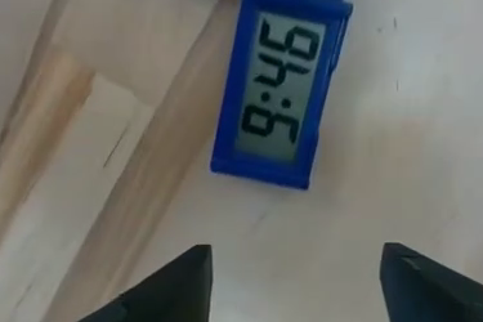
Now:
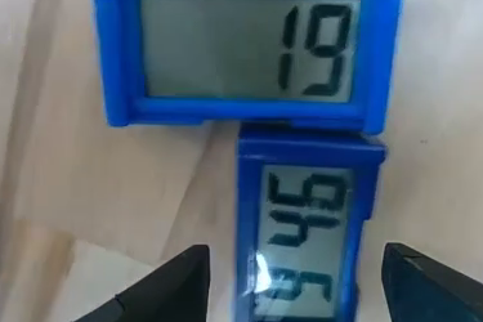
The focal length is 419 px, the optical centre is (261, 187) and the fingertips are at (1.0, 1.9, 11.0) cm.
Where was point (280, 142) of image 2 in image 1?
out of view
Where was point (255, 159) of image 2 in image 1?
[254, 5]
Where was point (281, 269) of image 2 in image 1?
[260, 106]
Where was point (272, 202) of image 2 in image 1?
[261, 45]
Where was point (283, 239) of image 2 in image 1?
[265, 80]
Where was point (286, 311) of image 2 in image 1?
[258, 144]
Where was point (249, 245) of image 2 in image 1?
[238, 76]
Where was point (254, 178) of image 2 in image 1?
[250, 21]
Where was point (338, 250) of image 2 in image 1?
[305, 96]
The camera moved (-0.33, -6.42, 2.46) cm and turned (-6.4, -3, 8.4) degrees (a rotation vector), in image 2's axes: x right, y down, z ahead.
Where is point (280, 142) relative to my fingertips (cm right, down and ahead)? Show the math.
Match in image 1: out of view, so can't triangulate
Estimated depth: about 9.4 cm
Right of the camera = (x - centre x) * depth / focal length = (280 - 261) * 9.4 / 419 = 0.4 cm
Down from the camera = (y - centre y) * depth / focal length = (142 - 187) * 9.4 / 419 = -1.0 cm
Offset = (right, down, depth) - fingertips = (0.4, -1.0, 9.4) - (1.0, 1.9, 11.0) = (-0.6, -2.9, -1.6) cm
Between the fingers? no
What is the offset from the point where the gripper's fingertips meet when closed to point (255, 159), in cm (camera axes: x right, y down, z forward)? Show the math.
Match in image 1: (254, 5)
Lens distortion: small
With the camera's turn undone = (254, 5) rotated by (6.4, 3, -8.4) degrees = (245, -52)
Disparity in y = -52 - 159 = -211 px
Pixels from centre = -52 - 187 = -239 px
Depth = (focal length * move down - pixels from centre * move ahead) / disparity = (419 * (-6.42) - (-239) * 2.46) / (-211) = (-2689.98 - (-587.94)) / (-211) = -2102.04 / (-211) = 10.0 cm
Right of the camera = (x - centre x) * depth / focal length = (255 - 261) * 10.0 / 419 = -0.1 cm
Down from the camera = (y - centre y) * depth / focal length = (159 - 187) * 10.0 / 419 = -0.7 cm
Offset = (right, down, depth) - fingertips = (-0.1, -0.7, 10.0) - (1.0, 1.9, 11.0) = (-1.1, -2.6, -1.0) cm
Between the fingers? no
